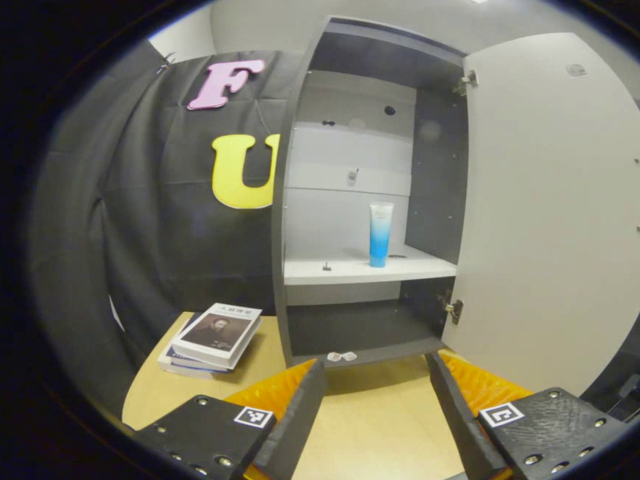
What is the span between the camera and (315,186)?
639 millimetres

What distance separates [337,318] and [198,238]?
592 millimetres

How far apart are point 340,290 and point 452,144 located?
1.786ft

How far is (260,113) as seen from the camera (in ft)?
2.558

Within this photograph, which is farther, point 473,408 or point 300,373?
point 300,373

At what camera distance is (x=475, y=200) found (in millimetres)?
363

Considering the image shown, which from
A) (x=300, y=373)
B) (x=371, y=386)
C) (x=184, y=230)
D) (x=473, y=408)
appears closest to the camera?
(x=473, y=408)

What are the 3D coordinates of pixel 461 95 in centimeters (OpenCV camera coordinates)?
(30.3, -40.2, 38.0)

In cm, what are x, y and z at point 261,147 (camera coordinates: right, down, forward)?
(-23.1, -38.1, 78.8)

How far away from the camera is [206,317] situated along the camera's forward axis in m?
0.602

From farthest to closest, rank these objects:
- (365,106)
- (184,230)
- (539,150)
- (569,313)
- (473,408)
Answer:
(184,230), (365,106), (539,150), (569,313), (473,408)

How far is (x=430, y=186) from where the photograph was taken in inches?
21.71

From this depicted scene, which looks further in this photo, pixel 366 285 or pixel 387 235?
pixel 366 285

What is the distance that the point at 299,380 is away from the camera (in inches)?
4.47

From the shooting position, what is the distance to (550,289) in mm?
193

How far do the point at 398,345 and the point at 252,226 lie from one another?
63.2cm

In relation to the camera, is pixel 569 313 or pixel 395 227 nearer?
pixel 569 313

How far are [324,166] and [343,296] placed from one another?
434 millimetres

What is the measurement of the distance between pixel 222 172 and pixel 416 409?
0.994 meters

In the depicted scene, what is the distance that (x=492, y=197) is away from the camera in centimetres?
31.7

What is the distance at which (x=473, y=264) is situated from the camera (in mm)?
367

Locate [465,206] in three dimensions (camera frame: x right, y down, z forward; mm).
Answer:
(292, -82, 405)

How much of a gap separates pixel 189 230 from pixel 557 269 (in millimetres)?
1005
